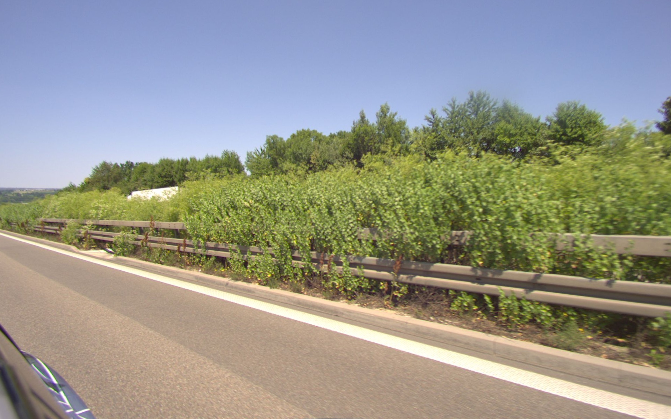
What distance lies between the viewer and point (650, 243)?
11.0 feet

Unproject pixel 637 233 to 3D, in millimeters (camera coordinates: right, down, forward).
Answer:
(3095, 245, 3511)

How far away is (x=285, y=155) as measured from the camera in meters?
50.8

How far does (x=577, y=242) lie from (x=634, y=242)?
1.49ft

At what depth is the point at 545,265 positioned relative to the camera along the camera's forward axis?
3.79 metres

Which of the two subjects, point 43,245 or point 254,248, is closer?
point 254,248

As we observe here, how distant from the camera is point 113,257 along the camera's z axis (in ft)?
42.5

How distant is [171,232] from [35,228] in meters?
17.4

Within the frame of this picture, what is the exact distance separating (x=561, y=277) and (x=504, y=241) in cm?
69

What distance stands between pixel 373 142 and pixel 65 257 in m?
30.2

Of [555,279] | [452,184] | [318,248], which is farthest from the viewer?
[318,248]

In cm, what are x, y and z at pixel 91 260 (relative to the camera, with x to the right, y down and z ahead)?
(-786, 168, 1147)

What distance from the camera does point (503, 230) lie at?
3.94 m

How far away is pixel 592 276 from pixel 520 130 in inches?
1103

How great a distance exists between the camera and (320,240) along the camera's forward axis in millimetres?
5797

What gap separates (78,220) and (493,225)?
18.1m

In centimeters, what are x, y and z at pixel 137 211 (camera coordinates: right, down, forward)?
(-673, 10, 1219)

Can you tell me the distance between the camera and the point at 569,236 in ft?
12.1

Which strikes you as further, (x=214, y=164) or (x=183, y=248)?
(x=214, y=164)

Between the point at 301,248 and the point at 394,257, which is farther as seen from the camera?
the point at 301,248

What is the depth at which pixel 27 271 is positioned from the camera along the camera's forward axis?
9505 mm

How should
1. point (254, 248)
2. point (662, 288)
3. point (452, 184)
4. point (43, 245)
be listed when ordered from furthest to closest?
point (43, 245)
point (254, 248)
point (452, 184)
point (662, 288)

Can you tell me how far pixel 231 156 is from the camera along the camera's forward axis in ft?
197
